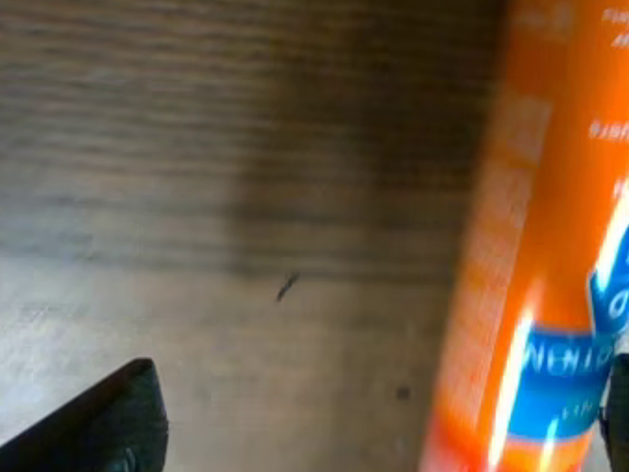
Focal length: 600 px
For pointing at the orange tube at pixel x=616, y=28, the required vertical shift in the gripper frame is up.
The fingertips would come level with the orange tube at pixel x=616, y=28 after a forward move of 0.5 cm.
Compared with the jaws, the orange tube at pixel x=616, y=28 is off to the right.
